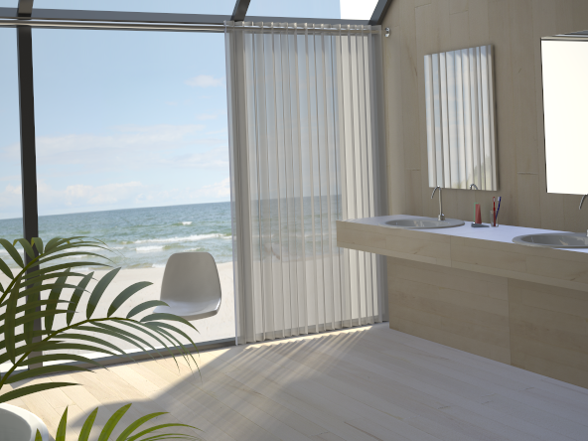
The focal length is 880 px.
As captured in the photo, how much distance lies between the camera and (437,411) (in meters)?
4.35

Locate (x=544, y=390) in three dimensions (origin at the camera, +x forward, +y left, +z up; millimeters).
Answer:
(4624, -1280, -862)

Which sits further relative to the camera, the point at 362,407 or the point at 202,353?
the point at 202,353

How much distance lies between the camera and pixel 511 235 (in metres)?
4.73

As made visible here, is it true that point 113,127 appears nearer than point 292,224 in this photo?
No

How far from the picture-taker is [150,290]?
15.9 m

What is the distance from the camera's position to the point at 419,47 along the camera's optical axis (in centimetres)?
581

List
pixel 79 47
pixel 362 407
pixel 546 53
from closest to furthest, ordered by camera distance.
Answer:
pixel 362 407 < pixel 546 53 < pixel 79 47

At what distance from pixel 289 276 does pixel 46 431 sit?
237 cm

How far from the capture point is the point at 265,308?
585cm

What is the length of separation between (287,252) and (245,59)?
1299mm

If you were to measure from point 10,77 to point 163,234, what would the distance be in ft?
12.5

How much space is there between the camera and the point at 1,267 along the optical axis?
5.60 feet

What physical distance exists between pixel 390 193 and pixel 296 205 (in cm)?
77

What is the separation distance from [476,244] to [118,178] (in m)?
11.7

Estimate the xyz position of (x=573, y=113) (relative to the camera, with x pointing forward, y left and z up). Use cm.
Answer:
(469, -150, 57)

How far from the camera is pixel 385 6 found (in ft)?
19.8

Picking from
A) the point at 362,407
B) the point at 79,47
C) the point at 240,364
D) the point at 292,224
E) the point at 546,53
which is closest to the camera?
the point at 362,407

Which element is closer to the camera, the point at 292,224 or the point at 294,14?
the point at 292,224

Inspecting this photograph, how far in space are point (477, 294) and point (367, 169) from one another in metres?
1.24

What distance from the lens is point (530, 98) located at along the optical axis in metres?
4.96

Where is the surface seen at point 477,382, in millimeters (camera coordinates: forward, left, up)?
(4808, -974, -856)

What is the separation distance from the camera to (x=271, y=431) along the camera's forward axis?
415cm
